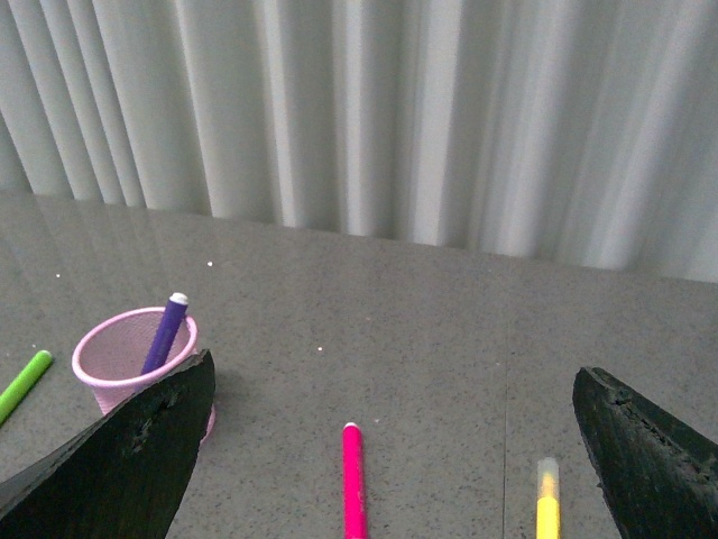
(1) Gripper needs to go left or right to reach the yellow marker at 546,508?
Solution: right
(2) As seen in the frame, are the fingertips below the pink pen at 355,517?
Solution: no
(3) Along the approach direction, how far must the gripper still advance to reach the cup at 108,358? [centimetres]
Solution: 20.1 centimetres
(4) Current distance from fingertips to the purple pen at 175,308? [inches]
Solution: 11.4 inches
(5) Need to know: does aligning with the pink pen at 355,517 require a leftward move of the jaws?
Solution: yes
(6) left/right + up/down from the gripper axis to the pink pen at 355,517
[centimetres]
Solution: left by 1.1 centimetres, down by 23.2 centimetres
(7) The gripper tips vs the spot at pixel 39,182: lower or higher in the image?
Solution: lower
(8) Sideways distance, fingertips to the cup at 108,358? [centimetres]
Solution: left by 21.2 centimetres
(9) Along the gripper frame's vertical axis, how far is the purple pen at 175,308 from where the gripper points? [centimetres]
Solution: down by 12.6 centimetres
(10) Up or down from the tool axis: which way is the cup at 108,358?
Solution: down
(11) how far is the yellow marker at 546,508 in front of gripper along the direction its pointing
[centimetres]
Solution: 11.5 centimetres
